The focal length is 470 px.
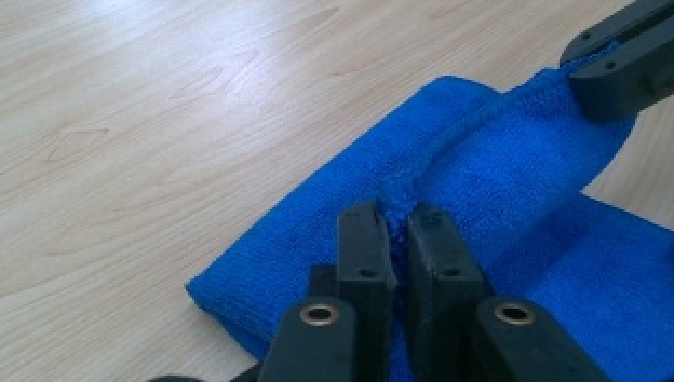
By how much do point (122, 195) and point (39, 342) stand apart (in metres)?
0.070

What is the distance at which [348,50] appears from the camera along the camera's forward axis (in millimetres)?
291

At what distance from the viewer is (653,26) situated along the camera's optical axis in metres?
0.140

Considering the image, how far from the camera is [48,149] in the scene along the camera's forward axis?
23.1cm

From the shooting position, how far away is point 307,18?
0.314 m

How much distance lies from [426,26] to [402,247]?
9.85 inches

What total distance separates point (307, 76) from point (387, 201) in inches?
7.29

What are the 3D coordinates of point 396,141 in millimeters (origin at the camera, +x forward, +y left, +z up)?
(205, -26, 21)

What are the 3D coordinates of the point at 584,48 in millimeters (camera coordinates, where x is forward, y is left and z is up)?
(154, -81, 46)

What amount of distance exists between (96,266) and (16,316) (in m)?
0.032

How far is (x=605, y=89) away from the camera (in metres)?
0.143

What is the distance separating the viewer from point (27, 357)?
0.164m

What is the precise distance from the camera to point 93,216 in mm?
205

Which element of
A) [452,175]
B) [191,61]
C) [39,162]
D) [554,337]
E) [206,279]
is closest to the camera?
[554,337]

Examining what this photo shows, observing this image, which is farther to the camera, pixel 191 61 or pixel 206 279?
pixel 191 61

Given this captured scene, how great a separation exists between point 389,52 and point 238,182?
13.3cm

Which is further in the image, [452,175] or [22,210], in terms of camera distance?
[22,210]

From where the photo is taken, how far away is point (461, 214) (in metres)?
0.117

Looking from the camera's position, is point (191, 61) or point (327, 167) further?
point (191, 61)

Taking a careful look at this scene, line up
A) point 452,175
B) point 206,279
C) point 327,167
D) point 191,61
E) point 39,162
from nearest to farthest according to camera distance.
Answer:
point 452,175, point 206,279, point 327,167, point 39,162, point 191,61

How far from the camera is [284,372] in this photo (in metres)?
0.057

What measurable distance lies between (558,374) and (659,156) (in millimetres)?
232

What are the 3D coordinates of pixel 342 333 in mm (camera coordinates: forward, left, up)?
(65, -1, -20)
